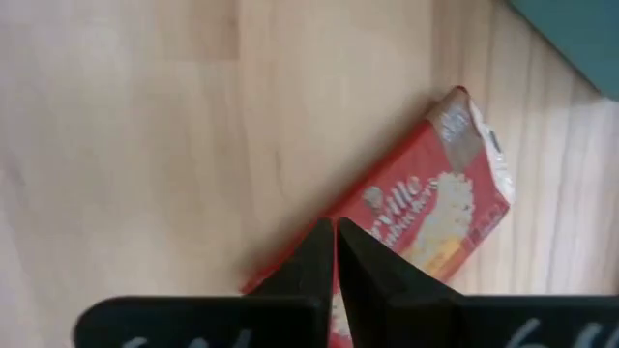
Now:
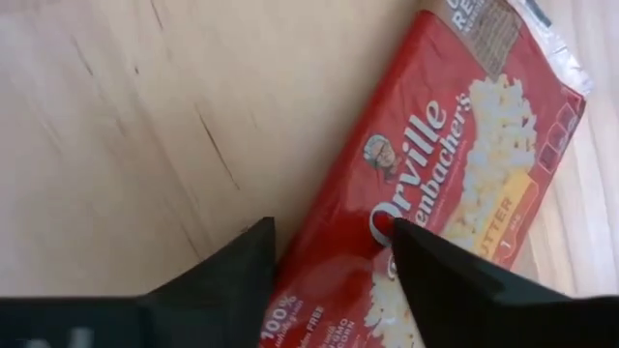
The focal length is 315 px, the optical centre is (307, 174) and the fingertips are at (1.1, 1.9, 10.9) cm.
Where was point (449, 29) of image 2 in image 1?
[438, 137]
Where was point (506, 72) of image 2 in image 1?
[464, 172]
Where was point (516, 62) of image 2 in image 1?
[473, 168]
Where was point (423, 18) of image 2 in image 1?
[423, 126]
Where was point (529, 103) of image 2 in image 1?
[472, 197]
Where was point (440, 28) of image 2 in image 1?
[432, 135]
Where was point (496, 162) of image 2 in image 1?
[441, 228]
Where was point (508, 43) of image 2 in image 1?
[471, 156]
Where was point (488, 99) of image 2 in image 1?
[448, 185]
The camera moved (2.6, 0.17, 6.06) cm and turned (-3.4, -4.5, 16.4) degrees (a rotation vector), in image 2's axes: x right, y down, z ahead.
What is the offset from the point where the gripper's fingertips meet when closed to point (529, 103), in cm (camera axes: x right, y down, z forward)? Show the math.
In image 1: (472, 197)
Lens distortion: small
With the camera's turn undone = (472, 197) rotated by (3.4, 4.5, -16.4) degrees = (502, 126)
Shift in x = 502 - 529 = -27 px
Pixels from centre = 502 - 307 = 195 px
Depth = (focal length × move right - pixels from centre × move ahead) / shift = (315 × 2.6 - 195 × 6.06) / (-27) = (819 - 1181.7) / (-27) = -362.7 / (-27) = 13.4 cm
Right of the camera ≈ 9.6 cm
Down from the camera ≈ -3.1 cm
Offset = (right, down, depth) - fingertips = (9.6, -3.1, 13.4) - (1.1, 1.9, 10.9) = (8.5, -5.0, 2.5) cm
Would closing now pinch that exact spot? no
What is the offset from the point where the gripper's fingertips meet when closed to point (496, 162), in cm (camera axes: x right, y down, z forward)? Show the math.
In image 1: (441, 228)
Lens distortion: small
With the camera's turn undone = (441, 228) rotated by (3.4, 4.5, -16.4) degrees = (478, 166)
Shift in x = 478 - 496 = -18 px
Pixels from centre = 478 - 307 = 171 px
Depth = (focal length × move right - pixels from centre × move ahead) / shift = (315 × 2.6 - 171 × 6.06) / (-18) = (819 - 1036.26) / (-18) = -217.26 / (-18) = 12.1 cm
Right of the camera = (x - centre x) × depth / focal length = (496 - 307) × 12.1 / 315 = 7.3 cm
Down from the camera = (y - centre y) × depth / focal length = (162 - 174) × 12.1 / 315 = -0.5 cm
Offset = (right, down, depth) - fingertips = (7.3, -0.5, 12.1) - (1.1, 1.9, 10.9) = (6.2, -2.4, 1.2) cm
Would closing now pinch that exact spot? no
